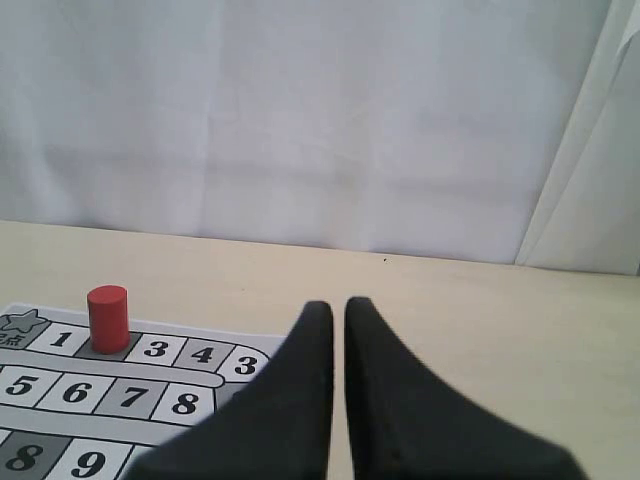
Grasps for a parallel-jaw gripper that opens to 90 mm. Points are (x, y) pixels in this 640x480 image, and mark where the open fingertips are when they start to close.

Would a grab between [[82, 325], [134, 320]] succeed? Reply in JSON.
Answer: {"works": true}

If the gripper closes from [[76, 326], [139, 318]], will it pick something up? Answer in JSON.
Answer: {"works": true}

